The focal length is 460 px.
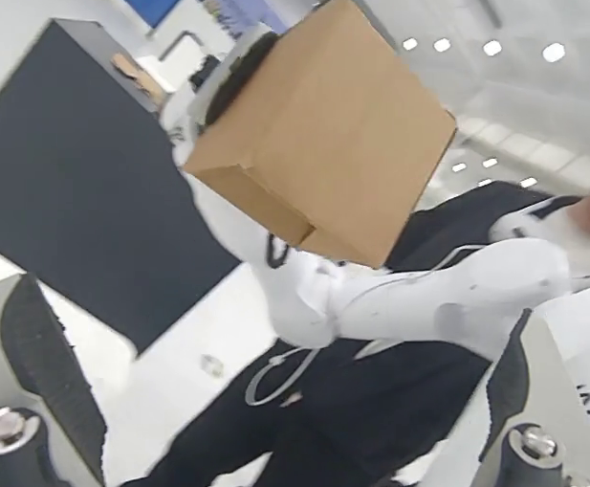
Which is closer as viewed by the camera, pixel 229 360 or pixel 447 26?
pixel 229 360

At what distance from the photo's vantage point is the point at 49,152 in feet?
3.673

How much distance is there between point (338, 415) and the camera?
0.811 m

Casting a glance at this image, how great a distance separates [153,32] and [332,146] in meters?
6.831

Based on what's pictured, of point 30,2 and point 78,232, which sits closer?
point 78,232

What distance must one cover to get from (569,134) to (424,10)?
2.881 meters

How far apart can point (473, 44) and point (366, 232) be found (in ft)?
24.298

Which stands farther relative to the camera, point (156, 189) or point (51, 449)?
point (156, 189)

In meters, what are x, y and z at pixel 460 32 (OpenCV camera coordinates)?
(2.308, -2.943, 6.653)

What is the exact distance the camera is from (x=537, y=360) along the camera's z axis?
0.100 m

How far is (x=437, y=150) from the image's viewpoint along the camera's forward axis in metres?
0.211

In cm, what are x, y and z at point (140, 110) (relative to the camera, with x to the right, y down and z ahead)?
(-37.0, -31.7, 111.6)

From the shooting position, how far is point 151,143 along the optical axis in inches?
45.06

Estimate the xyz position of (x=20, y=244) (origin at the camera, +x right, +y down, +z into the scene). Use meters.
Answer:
(-0.732, 0.000, 1.196)

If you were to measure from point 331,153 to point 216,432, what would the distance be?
999 mm

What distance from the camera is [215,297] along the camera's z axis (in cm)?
285.0

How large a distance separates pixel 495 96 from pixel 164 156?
6.351 m

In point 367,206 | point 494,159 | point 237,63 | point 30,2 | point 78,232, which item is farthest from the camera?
point 494,159

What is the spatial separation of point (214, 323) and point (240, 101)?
2441 millimetres

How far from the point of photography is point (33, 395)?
0.258 ft

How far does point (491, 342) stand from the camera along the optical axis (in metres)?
0.528

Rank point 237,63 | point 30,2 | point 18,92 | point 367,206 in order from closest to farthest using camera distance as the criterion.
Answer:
point 367,206 → point 237,63 → point 18,92 → point 30,2

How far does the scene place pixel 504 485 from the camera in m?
0.074
